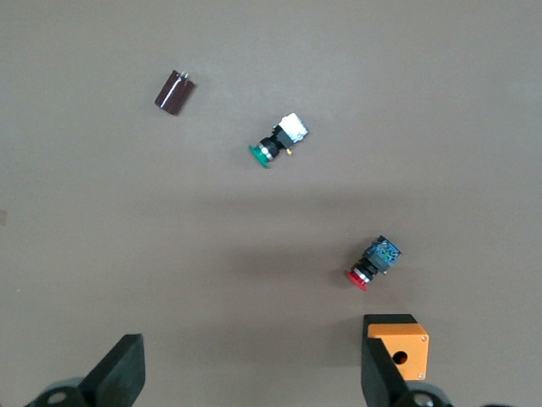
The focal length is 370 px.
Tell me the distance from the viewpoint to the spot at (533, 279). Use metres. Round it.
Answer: 0.55 metres.
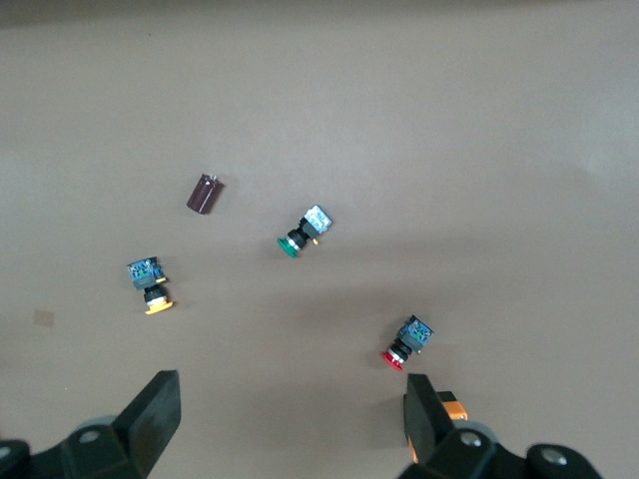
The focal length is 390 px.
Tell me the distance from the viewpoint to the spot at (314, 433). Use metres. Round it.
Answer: 0.60 metres.
